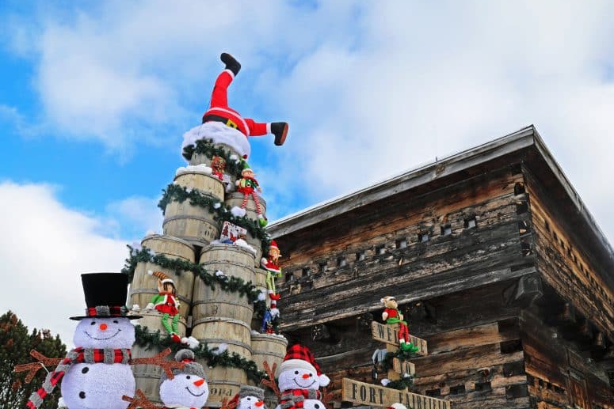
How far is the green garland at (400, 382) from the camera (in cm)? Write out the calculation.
Edges: (383, 383), (414, 383)
True size ≈ 37.9 cm
Apparent size = 414 - 383 = 31 px
Focal length ≈ 510 px
Distance from the camera = focal length × true size / apparent size = 510 × 37.9 / 31 = 623.5 cm
